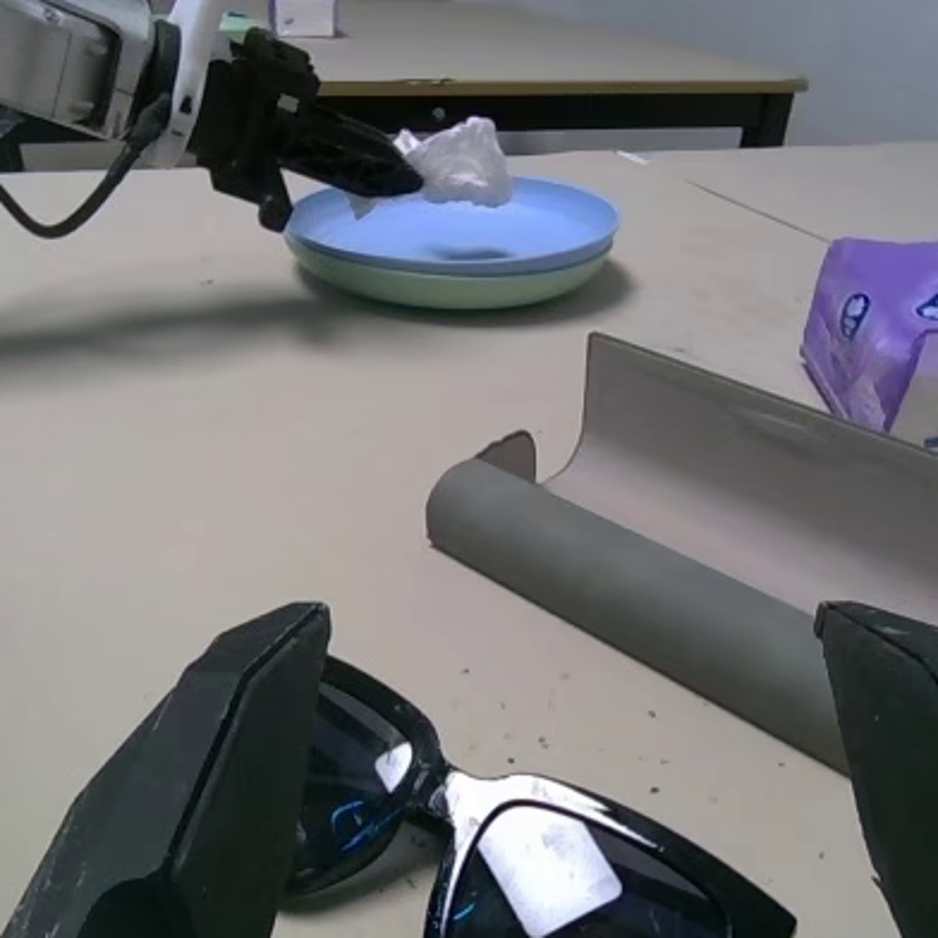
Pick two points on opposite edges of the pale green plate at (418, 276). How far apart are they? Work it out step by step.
Real span ≈ 14.2 cm
Opposite edges: (310, 272), (580, 284)
Apparent span = √((580 - 310)² + (284 - 272)²) = 270 px
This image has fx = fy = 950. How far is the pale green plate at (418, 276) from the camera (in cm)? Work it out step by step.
Depth = focal length × real span / apparent span = 950 × 14.2 / 270 = 50.0 cm
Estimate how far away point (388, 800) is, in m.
0.20
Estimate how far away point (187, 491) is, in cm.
32.3
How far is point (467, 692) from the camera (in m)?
0.25
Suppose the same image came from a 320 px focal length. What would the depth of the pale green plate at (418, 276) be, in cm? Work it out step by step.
Depth = focal length × real span / apparent span = 320 × 14.2 / 270 = 16.8 cm
